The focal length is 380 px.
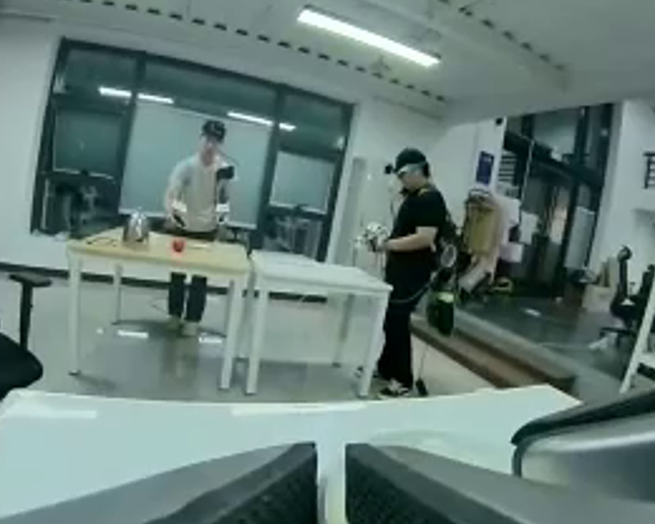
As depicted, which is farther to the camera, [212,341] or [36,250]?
[36,250]

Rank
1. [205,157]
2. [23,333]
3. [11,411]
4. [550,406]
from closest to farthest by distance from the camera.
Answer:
1. [11,411]
2. [550,406]
3. [23,333]
4. [205,157]

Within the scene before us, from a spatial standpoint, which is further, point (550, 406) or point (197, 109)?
point (197, 109)

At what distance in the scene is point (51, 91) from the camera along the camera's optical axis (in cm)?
341.7

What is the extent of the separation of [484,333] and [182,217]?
311.1cm

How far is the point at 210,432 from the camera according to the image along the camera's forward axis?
197 mm

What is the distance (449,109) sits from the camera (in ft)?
15.340

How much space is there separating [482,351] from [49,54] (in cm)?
544.2

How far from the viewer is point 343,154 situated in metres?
4.805

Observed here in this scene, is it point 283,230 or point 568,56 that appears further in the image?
point 283,230

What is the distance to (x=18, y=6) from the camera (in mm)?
2816

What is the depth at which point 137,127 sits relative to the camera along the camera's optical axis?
3.890 meters

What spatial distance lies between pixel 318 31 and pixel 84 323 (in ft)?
11.144

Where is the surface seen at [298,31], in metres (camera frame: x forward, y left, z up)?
(3.527, 0.298, 2.357)

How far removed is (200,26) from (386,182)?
2.711 metres

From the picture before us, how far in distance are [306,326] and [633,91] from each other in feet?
12.263

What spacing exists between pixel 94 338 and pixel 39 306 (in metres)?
0.820

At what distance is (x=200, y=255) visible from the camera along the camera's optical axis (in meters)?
2.179

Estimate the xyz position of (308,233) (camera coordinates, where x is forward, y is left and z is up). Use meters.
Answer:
(4.899, 0.245, 0.377)

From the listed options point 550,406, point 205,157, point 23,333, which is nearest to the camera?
point 550,406

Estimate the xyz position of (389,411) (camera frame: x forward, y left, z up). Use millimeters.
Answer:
(262, -45, -109)

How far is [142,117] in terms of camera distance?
12.752ft

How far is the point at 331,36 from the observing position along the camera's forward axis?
3.521 meters
